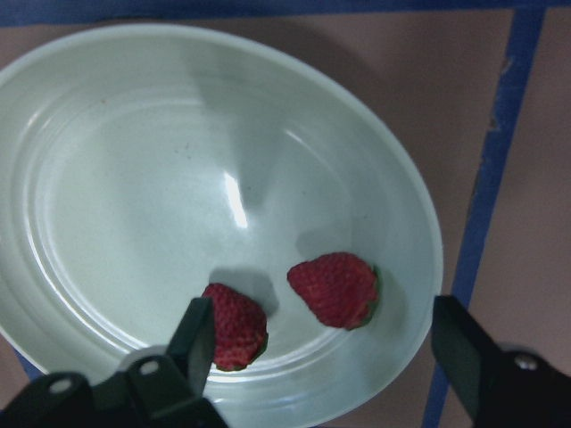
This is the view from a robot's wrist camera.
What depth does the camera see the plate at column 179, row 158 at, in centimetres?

15.7 cm.

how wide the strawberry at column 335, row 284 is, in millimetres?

29 mm.

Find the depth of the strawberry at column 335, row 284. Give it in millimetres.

164 mm.

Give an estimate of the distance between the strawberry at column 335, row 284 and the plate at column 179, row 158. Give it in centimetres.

7.7 cm.

